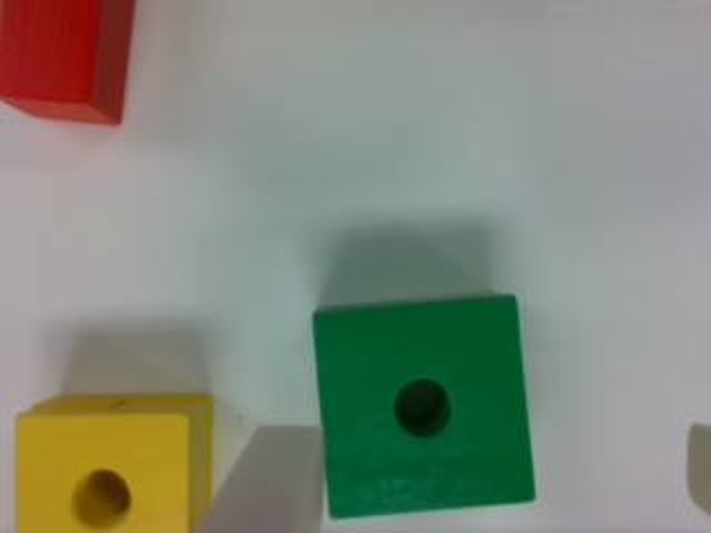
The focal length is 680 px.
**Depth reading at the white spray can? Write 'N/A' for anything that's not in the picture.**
N/A

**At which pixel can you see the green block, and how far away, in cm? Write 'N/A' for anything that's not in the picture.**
x=418, y=420, 20.3 centimetres

